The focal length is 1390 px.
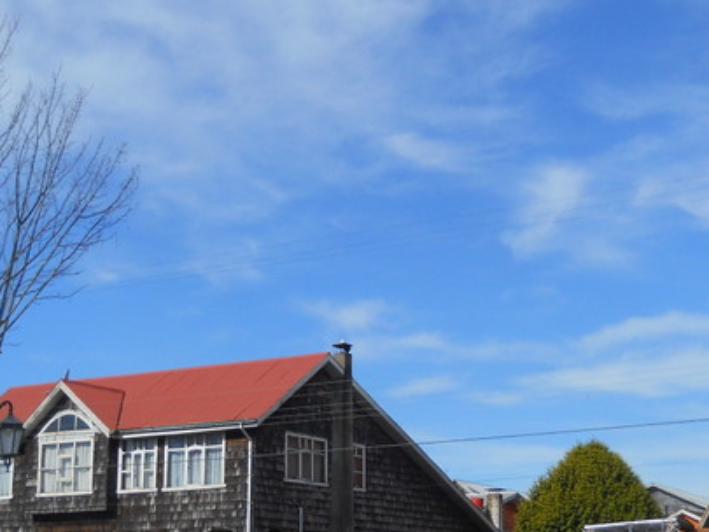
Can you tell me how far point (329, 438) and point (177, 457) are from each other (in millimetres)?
4879

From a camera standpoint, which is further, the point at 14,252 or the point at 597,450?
the point at 597,450

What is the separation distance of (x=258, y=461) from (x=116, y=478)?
508cm

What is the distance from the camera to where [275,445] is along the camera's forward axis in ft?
134

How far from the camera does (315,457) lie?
42775 mm

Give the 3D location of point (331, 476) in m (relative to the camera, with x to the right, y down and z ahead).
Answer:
(-0.71, 6.56, 42.91)

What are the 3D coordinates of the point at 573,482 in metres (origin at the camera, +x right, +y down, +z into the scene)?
(6.61, 6.53, 41.61)

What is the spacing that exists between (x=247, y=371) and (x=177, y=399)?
7.84 feet

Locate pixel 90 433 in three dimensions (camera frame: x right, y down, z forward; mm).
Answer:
(-8148, 5161, 42746)

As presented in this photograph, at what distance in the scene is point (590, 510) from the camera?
134 ft

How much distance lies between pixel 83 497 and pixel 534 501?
13.8 metres

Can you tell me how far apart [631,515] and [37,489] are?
1832cm

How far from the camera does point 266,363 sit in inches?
1745

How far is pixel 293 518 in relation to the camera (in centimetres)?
4131

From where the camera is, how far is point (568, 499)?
135ft

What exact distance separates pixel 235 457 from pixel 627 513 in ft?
38.4

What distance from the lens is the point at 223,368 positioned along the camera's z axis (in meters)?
45.0

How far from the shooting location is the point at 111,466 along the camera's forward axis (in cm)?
4228

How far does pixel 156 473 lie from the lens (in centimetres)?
4153
